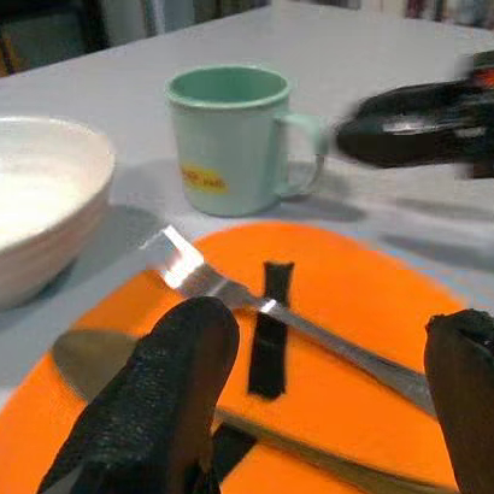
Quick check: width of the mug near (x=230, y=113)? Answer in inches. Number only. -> 3.7
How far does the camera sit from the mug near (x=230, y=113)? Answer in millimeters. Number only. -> 293
